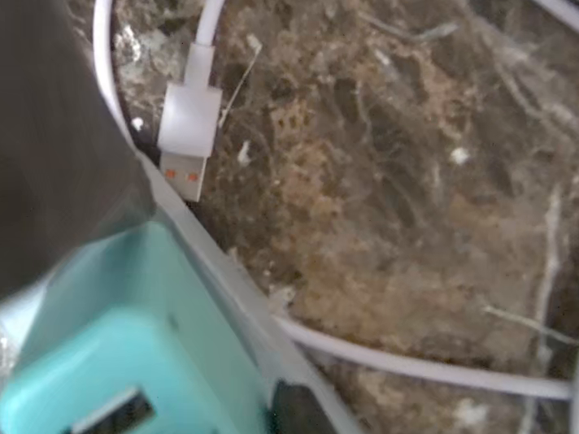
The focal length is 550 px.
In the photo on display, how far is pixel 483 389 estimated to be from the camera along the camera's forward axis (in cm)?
17.7

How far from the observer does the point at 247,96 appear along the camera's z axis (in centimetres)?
14.2

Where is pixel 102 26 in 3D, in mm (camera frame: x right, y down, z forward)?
(-47, -45, 127)

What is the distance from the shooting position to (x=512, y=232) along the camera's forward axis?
166 millimetres

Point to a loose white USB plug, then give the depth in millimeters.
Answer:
(185, 129), 134 millimeters

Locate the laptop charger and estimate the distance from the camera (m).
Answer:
[139,431], 0.074 m

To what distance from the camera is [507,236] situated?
0.17 m

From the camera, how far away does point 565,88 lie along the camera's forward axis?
157 mm

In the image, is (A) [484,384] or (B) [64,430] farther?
(A) [484,384]

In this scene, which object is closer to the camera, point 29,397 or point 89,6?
point 29,397

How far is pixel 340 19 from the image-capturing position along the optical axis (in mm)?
141

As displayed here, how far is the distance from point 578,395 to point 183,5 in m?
0.14

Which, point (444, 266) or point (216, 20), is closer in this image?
point (216, 20)

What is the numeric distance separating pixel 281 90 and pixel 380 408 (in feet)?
0.29

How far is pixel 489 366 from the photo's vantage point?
176mm

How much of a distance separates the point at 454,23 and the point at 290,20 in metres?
0.04

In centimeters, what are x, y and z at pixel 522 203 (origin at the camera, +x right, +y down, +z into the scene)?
(6.0, -0.5, 16.4)

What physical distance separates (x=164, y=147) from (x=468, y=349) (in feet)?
0.33

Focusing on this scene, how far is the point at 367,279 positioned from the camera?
0.531 feet
